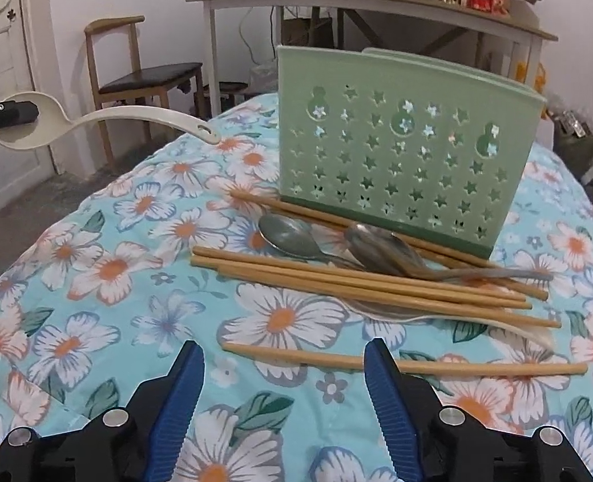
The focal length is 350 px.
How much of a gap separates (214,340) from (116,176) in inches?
58.08

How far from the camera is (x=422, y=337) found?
0.194 m

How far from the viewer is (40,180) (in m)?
1.390

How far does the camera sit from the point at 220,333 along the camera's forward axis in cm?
19.3

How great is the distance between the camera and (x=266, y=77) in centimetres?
128.1

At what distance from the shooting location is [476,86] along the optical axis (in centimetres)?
18.3

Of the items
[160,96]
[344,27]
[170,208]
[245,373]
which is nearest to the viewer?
[245,373]

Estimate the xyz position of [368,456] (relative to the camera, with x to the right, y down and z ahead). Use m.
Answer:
(0.035, 0.101, 0.140)

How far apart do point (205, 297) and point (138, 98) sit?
54.30 inches

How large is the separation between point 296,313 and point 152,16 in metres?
1.834

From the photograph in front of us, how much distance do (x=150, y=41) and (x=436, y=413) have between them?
74.96 inches

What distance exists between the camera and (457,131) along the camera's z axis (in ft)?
0.672

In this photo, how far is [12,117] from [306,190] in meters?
0.234

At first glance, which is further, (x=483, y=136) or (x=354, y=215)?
(x=354, y=215)

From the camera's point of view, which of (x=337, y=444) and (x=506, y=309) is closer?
(x=337, y=444)

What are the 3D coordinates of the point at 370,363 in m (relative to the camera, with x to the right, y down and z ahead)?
(0.024, 0.038, 0.104)

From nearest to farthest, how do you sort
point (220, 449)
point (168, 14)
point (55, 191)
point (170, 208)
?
point (220, 449)
point (170, 208)
point (55, 191)
point (168, 14)

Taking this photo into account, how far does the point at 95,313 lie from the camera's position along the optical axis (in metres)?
0.203

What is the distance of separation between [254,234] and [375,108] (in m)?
0.128

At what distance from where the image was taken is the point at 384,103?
0.213 m

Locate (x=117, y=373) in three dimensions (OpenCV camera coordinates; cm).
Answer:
(-10.2, 7.4, 17.0)

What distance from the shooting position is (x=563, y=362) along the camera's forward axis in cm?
17.4

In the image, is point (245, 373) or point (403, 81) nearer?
point (245, 373)
